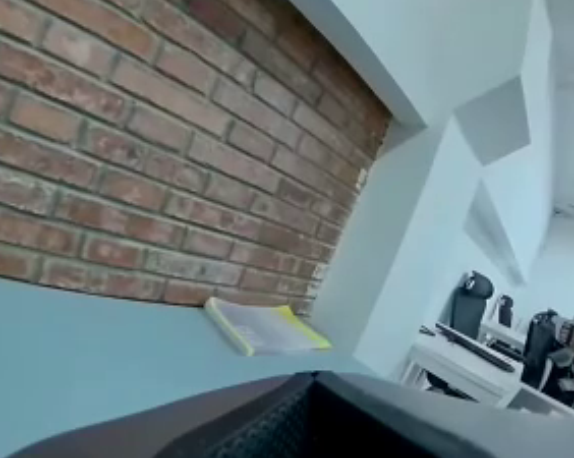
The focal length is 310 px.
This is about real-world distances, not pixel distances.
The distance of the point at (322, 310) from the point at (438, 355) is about 20.8 inches.
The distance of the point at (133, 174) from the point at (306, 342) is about 20.1 inches.
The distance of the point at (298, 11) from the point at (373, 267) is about 26.7 inches.
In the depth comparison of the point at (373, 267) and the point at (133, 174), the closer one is the point at (133, 174).
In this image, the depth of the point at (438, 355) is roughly 40.6 inches.
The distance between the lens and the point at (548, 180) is 108.4 inches.
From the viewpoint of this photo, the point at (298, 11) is 23.2 inches away.
